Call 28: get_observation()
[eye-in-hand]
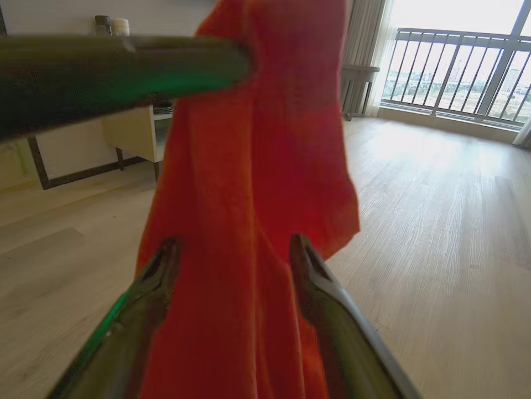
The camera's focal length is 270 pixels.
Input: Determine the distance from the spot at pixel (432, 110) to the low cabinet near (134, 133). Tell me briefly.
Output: That's roughly 10.8 feet.
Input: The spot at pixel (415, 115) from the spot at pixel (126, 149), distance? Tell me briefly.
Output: Looks like 10.4 feet.
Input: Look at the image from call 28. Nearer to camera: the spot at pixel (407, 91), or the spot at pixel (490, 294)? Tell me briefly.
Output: Should be the spot at pixel (490, 294).
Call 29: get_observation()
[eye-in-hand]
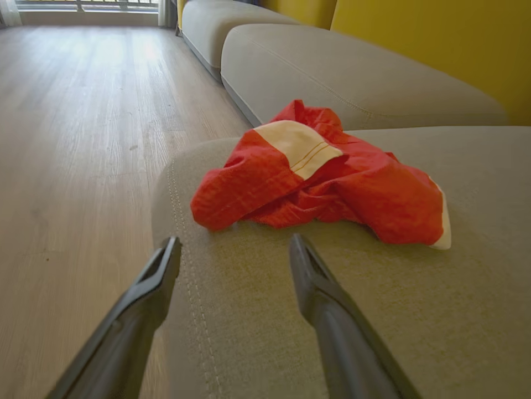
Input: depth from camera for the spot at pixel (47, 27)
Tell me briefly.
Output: Around 7.7 feet.
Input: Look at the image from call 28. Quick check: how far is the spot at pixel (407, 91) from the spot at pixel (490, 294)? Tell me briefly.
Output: About 10.4 feet.
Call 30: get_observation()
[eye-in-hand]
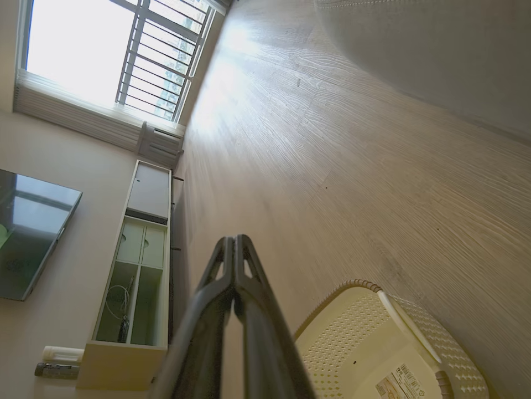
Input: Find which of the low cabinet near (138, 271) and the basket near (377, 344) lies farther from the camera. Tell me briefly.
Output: The low cabinet is the farther one.
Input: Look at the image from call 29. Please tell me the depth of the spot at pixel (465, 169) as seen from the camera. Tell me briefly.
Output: Around 1.3 feet.
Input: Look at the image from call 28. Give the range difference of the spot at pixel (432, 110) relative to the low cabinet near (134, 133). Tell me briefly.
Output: Looks like 6.7 feet.
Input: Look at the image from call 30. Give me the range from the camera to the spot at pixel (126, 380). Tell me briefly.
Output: Its depth is about 4.1 feet.
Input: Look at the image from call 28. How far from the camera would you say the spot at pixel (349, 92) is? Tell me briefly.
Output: Depth: 10.9 feet.
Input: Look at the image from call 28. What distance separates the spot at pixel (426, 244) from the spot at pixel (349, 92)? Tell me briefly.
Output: Around 8.7 feet.
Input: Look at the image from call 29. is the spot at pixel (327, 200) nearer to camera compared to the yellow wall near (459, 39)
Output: yep
